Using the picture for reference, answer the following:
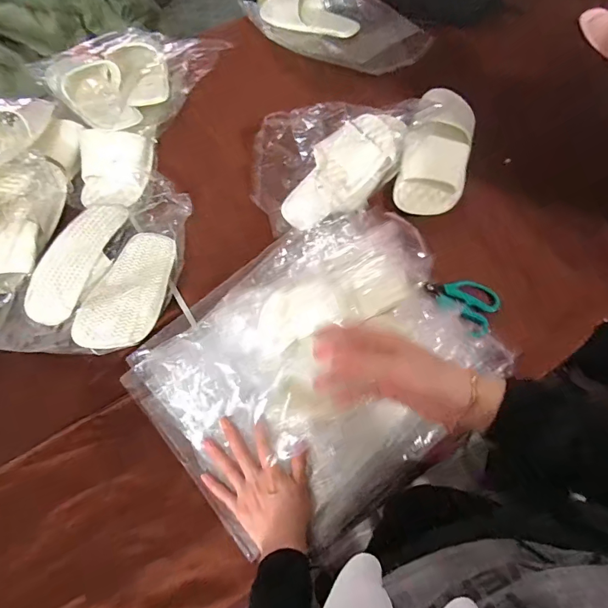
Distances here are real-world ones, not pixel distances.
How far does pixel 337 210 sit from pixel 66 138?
1.657ft

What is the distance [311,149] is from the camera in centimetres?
69.6

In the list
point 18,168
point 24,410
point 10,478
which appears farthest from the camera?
point 24,410

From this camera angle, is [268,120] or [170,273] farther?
[268,120]

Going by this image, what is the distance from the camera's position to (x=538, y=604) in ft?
0.751

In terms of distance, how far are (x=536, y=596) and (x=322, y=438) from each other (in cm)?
32.0

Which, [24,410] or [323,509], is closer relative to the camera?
[323,509]

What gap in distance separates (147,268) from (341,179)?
1.134 feet

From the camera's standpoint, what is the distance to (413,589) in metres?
0.333

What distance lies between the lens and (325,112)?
0.683m

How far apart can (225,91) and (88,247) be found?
1.922 feet

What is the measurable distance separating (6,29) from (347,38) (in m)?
1.281

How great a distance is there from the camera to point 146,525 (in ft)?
1.684

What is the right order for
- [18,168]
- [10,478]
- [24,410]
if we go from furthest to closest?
[24,410] > [18,168] > [10,478]

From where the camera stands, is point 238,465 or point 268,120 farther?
point 268,120

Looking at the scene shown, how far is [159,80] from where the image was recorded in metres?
0.814

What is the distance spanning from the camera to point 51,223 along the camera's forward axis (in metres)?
0.682

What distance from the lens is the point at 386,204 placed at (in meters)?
0.711

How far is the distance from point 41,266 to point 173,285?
197 mm

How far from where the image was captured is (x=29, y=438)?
26.82 inches

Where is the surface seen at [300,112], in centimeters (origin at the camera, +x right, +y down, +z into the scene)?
(-0.5, -32.4, 68.7)

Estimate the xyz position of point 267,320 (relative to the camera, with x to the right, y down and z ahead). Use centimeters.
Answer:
(-5.0, 2.3, 56.3)

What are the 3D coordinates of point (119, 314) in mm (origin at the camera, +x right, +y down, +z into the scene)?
(-259, 14, 573)
